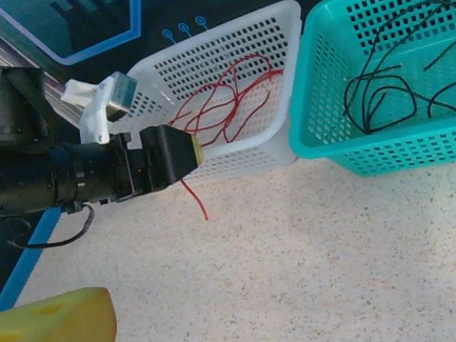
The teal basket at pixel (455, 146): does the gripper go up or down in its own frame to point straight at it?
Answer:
Down.
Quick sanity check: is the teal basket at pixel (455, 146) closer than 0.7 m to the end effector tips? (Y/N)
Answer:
Y.
